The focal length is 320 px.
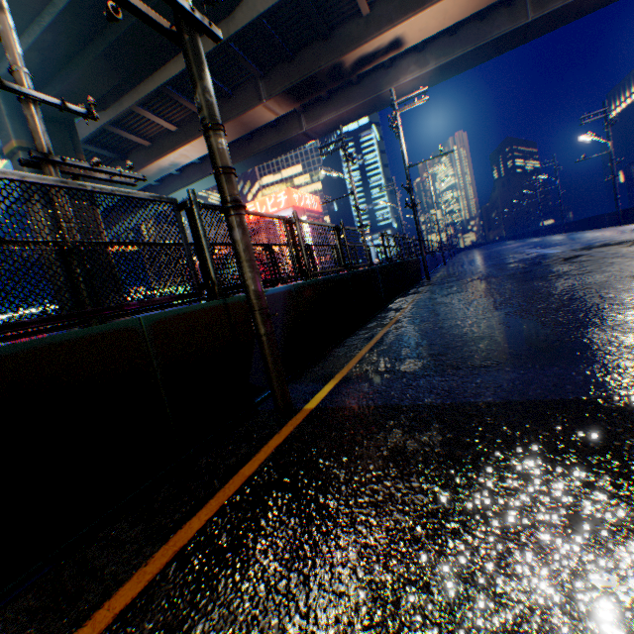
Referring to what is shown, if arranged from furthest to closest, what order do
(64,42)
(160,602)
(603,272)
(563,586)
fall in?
(64,42), (603,272), (160,602), (563,586)

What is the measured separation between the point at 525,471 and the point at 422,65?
25485 mm

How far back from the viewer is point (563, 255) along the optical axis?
535 inches

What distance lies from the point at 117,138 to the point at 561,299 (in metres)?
27.5

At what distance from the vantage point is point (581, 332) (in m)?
3.77

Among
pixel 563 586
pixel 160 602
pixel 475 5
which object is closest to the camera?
pixel 563 586

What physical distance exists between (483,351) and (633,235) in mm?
17734

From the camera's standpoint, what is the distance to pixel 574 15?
17.9 m

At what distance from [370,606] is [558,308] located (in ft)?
17.9

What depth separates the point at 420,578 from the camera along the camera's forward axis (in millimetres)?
1326

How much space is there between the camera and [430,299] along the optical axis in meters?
9.54

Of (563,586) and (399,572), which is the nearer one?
(563,586)

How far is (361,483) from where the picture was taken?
2.00 meters

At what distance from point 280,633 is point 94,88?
2129 cm

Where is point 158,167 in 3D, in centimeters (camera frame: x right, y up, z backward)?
(-1220, 1144, -2433)

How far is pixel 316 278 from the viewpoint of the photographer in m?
6.05

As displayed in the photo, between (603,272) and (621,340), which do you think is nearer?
(621,340)

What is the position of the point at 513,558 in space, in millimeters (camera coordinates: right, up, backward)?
(817, -1002, -1317)

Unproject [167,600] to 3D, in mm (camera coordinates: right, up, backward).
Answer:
(-705, -1342, -1499)

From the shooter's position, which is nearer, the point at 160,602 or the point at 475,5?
the point at 160,602

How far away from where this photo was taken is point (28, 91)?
15.1 feet

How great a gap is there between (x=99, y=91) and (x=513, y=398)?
69.6 ft

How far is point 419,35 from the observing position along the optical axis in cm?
1656
